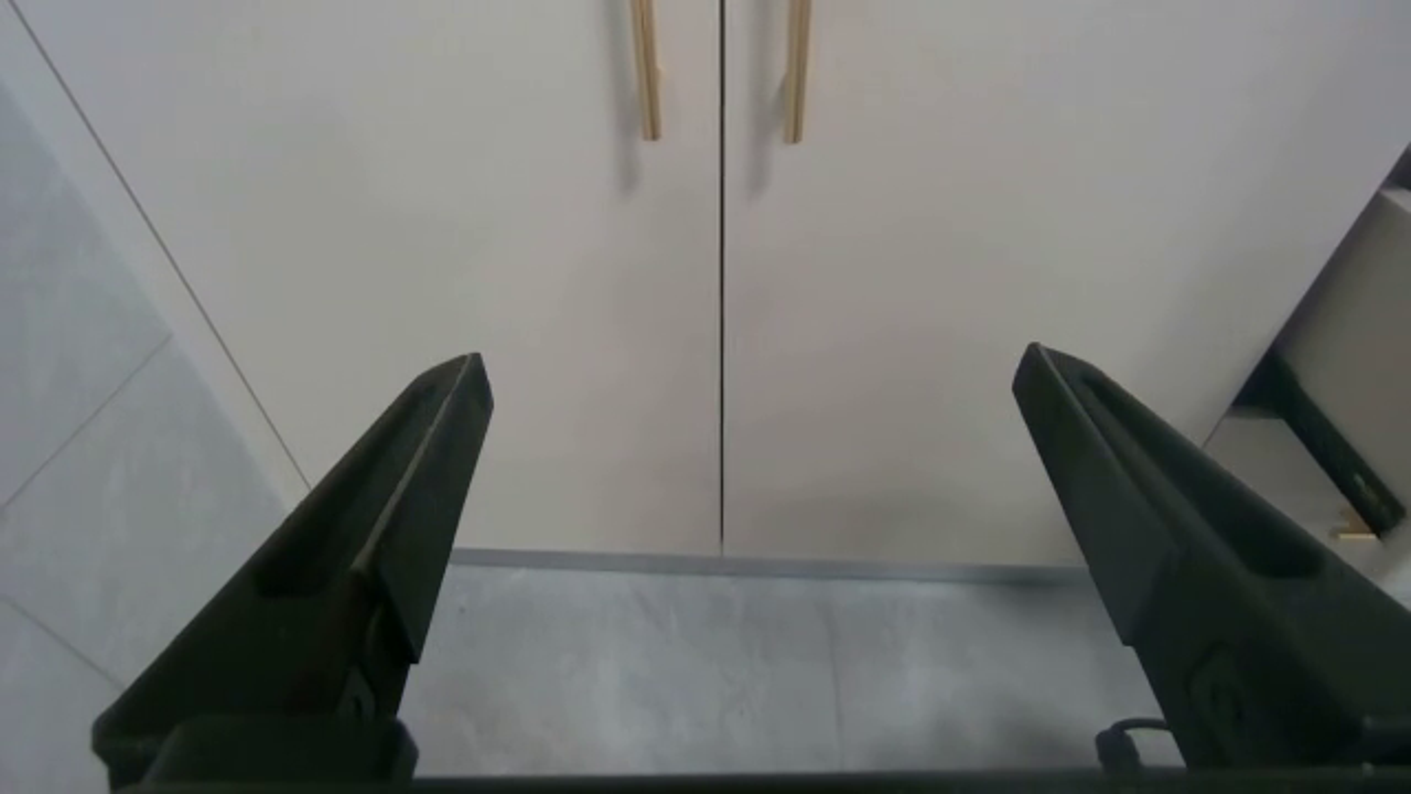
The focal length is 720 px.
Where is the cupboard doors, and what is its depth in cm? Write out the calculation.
Location: (927, 265)
Endpoints: (726, 282), (1310, 282)
Span in pixels = 1310 - 726 = 584 px
Actual span ~ 40.0 cm
Depth = focal length * actual span / span in pixels = 720 * 40.0 / 584 = 49.3 cm
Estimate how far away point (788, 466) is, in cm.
62.9
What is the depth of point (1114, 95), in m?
0.40
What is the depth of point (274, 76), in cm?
41.4
